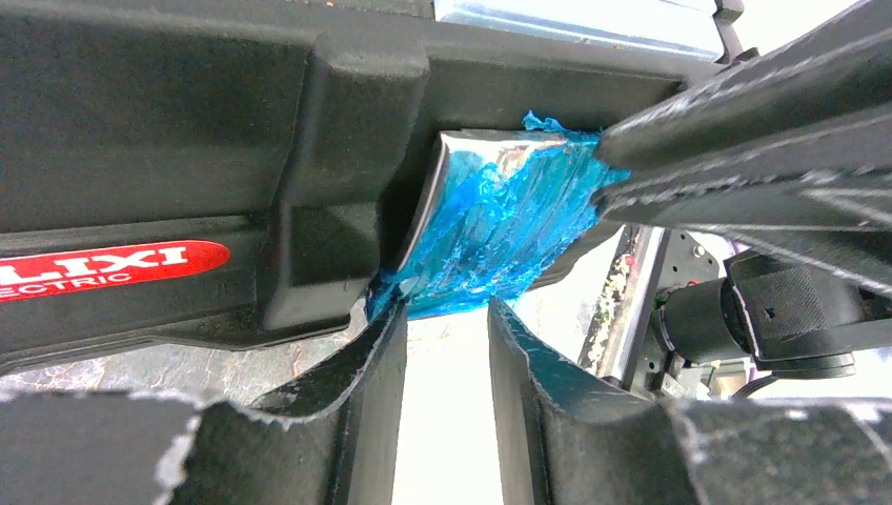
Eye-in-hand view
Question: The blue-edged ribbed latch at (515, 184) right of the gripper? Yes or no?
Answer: Yes

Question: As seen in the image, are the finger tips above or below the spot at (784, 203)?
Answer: Below

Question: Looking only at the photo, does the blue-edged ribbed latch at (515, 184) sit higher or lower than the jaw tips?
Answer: Higher

